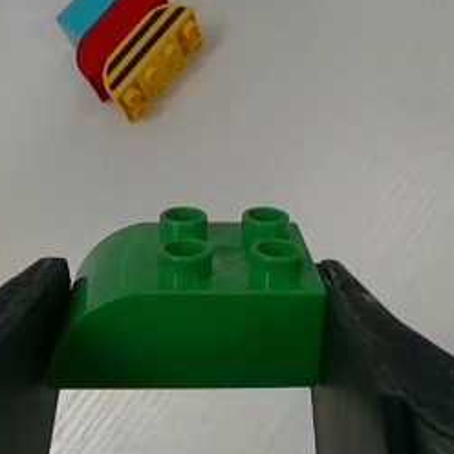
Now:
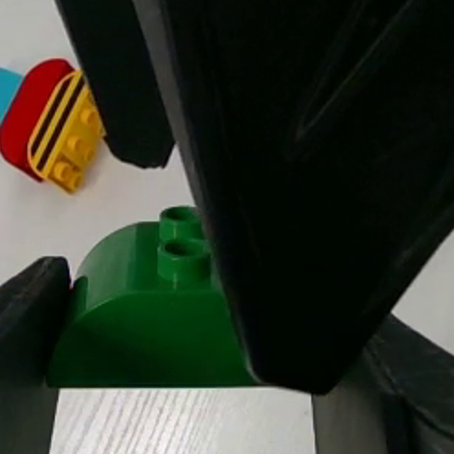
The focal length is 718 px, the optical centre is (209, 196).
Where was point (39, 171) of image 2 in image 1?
[110, 90]
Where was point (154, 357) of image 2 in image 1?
moved
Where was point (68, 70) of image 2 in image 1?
[163, 1]
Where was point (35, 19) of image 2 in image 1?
out of view
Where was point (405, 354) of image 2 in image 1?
on the gripper
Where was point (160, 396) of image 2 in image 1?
hidden
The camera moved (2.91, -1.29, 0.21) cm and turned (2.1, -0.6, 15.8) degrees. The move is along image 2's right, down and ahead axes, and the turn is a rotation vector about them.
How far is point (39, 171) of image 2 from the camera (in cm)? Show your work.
Match in image 1: (110, 90)
Lens distortion: small
Corrected for the turn = (110, 90) rotated by (-2.1, 0.6, -15.8) degrees = (97, 146)
Disparity in x = 97 − 39 = 58 px
Pixels from centre = 97 − 209 = -112 px
Depth = (focal length × move right − pixels from centre × move ahead) ÷ disparity = (718 × 2.91 − (-112) × 0.21) ÷ 58 = (2089.38 − (-23.52)) ÷ 58 = 2112.9 ÷ 58 = 36.4 cm
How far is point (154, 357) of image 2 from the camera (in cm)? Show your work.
Match in image 1: it moved, so can't triangulate
Depth ≈ 12.0 cm
